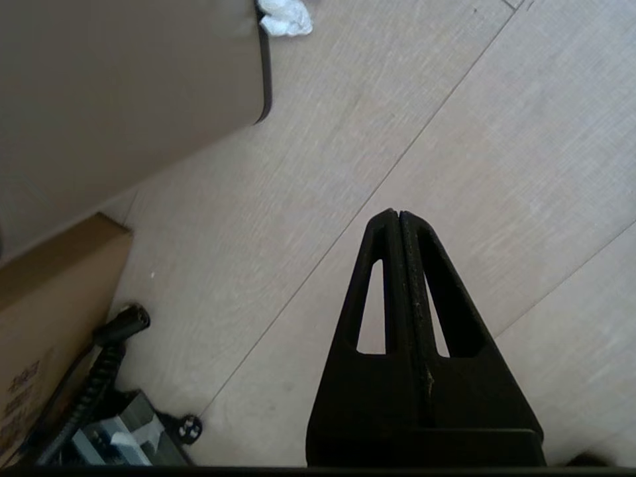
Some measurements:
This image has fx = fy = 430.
Is the spot at pixel column 272, row 264 nearer than 40 inches to the camera or not? Write 1 for yes and 0 for no. 1
Is the gap between the camera and the spot at pixel column 87, row 105 smaller than 20 inches? Write 1 for yes and 0 for no. 1
need distance the spot at pixel column 259, row 360 to the spot at pixel column 359, row 215
Reply in plain English. Straight line: 10.1 inches.
The spot at pixel column 259, row 360 — depth? Reply in plain English. Its depth is about 22.6 inches.
Out of the spot at pixel column 271, row 54 and the spot at pixel column 262, row 415, which is closer in? Reply in plain English. The spot at pixel column 271, row 54 is the nearer one.
Which is nearer in depth, the spot at pixel column 136, row 399 or the spot at pixel column 359, row 215? Reply in plain English. Pretty sure it's the spot at pixel column 359, row 215.
What is the Euclidean distance between the spot at pixel column 262, row 415 and the spot at pixel column 87, row 105? Reply in plain English. They're about 19.9 inches apart.
